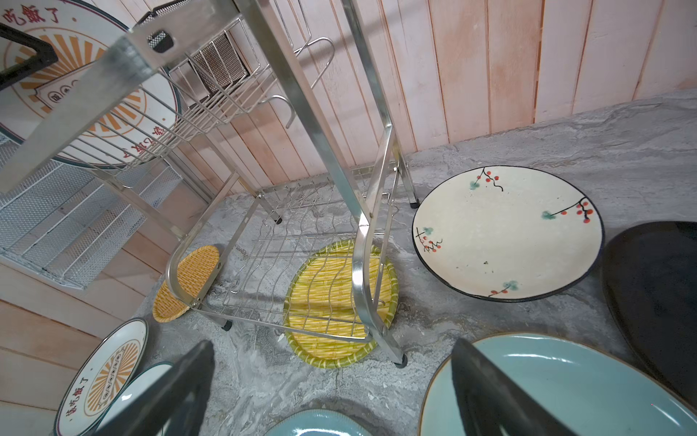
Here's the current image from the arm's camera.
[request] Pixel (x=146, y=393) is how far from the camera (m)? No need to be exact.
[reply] 0.07 meters
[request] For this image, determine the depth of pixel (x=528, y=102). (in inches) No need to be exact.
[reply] 16 inches
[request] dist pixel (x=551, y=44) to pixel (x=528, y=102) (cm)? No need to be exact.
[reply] 8 centimeters
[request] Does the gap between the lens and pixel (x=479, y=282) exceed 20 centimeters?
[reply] Yes
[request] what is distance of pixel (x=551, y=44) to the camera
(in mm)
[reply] 361 millimeters
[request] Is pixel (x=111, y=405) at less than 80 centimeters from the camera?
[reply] Yes
